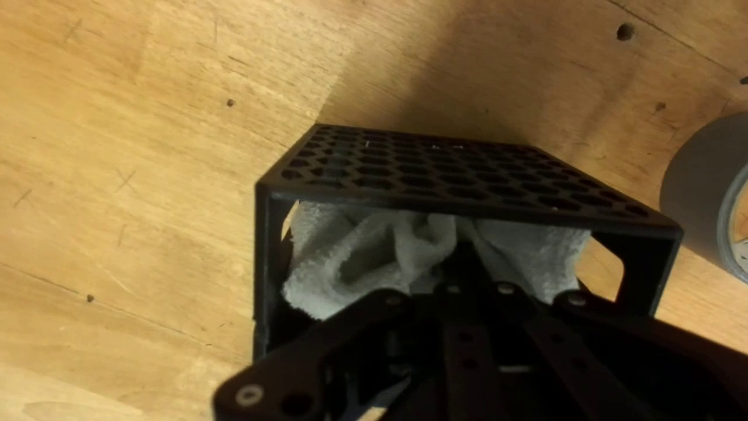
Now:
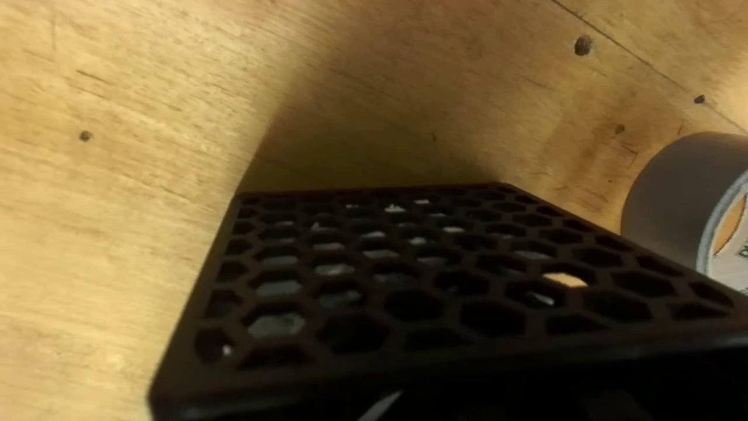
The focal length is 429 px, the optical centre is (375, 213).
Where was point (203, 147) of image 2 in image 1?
[307, 113]
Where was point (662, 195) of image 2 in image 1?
[696, 166]
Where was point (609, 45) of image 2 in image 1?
[650, 30]
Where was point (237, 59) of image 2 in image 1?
[336, 47]
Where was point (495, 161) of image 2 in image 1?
[540, 131]
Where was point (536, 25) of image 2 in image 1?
[580, 15]
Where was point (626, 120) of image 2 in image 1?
[667, 99]
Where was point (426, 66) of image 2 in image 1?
[482, 51]
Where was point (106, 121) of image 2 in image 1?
[244, 92]
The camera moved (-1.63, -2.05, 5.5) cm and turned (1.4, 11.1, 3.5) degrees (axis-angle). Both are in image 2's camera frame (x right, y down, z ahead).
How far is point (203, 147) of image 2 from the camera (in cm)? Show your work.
Match in image 1: (307, 113)
Lens distortion: small
Corrected for the turn = (307, 113) rotated by (-1.4, -11.1, -3.5) degrees = (213, 126)
Parallax in y = 126 - 147 = -21 px
Pixels from centre = 126 - 213 = -87 px
Depth = (focal length * move down - pixels from centre * move ahead) / parallax = (429 * (-2.05) - (-87) * 5.5) / (-21) = (-879.45 - (-478.5)) / (-21) = -400.95 / (-21) = 19.1 cm
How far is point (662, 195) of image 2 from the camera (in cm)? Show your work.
Match in image 1: (696, 166)
Lens distortion: small
Corrected for the turn = (696, 166) rotated by (-1.4, -11.1, -3.5) degrees = (578, 166)
Parallax in x = 578 - 662 = -84 px
Pixels from centre = 578 - 375 = 203 px
Depth = (focal length * move right - pixels from centre * move ahead) / parallax = (429 * (-1.63) - 203 * 5.5) / (-84) = (-699.27 - 1116.5) / (-84) = -1815.77 / (-84) = 21.6 cm
